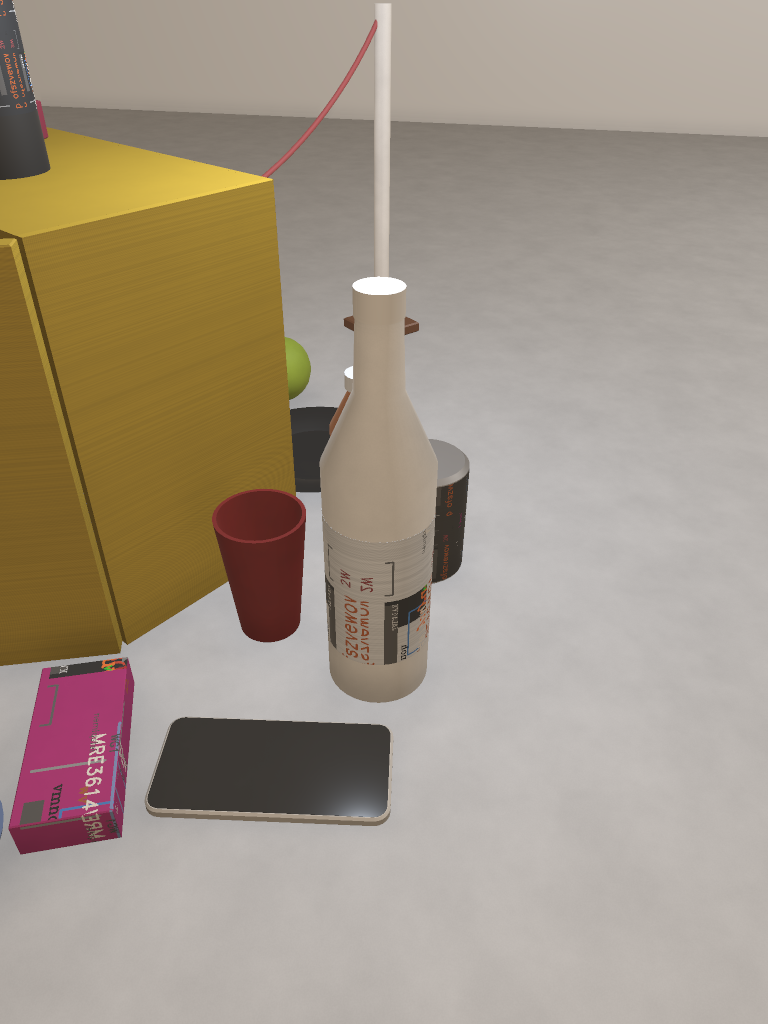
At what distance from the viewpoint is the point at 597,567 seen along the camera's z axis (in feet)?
2.312

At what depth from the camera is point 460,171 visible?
6.622ft

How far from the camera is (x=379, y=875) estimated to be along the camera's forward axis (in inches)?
18.37

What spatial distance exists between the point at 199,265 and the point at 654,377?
69.2 centimetres

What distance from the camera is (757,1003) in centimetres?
41.1

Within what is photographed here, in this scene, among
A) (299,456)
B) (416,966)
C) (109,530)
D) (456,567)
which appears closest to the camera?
(416,966)

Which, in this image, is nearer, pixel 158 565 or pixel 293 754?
pixel 293 754

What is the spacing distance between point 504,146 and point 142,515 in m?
2.095

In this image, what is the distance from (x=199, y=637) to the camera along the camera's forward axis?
0.629m

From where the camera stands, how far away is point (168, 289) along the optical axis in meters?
0.522

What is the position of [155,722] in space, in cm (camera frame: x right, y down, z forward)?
(-16.5, 15.2, 55.9)

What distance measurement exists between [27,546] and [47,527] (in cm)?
2.2

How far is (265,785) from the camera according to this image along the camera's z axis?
1.664ft

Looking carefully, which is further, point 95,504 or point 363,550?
point 95,504

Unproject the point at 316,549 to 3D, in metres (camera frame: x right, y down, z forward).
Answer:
(-0.063, 0.035, 0.723)

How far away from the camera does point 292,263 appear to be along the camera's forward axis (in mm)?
1401

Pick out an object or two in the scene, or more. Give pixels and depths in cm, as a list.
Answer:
- cup (263,563): 56.7 cm
- box (75,757): 49.9 cm

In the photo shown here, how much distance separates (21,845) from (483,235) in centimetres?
138.3
